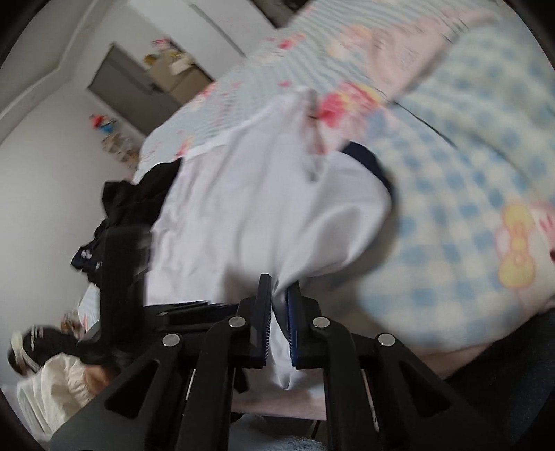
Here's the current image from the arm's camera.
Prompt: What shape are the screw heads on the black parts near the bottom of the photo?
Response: The screw heads are round.

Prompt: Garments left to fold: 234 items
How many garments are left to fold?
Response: There are 234 items left to fold.

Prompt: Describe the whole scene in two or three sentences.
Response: A wrist or gripper camera looks over a bed with a patterned cover, where white fabric lies in front of black gripper parts. The cover has pale blue checks and pink floral patches. The room behind is tilted and blurry, with a pale wall and some dark furniture.

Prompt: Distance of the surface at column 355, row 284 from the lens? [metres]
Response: 0.137 meters.

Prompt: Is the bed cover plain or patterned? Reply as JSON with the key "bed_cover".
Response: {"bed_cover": "patterned"}

